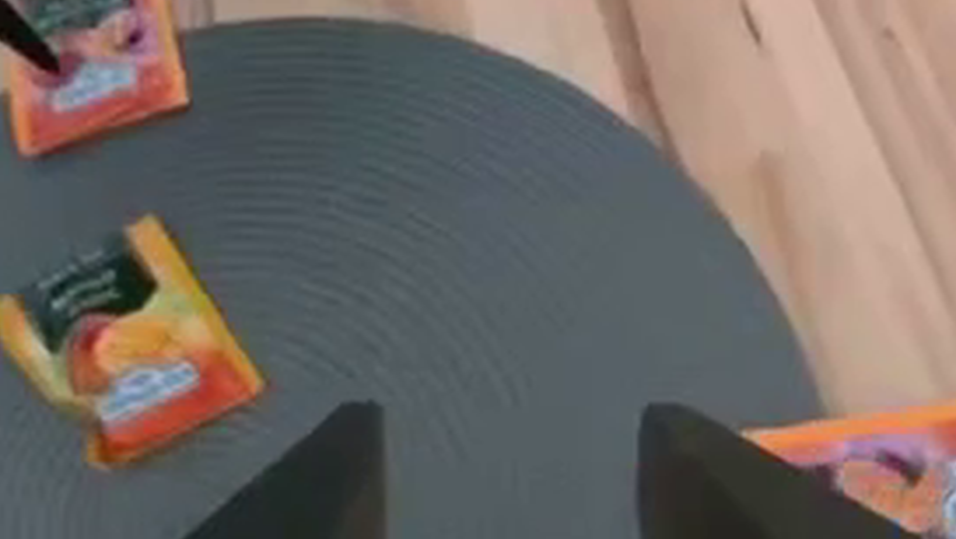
Prompt: Toward the grey disc: must the orange tea packet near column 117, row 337 shift left or right in the frame?
Response: Right

Prompt: Is the width of the orange tea packet smaller than 90 millimetres? (Y/N)
Response: Y

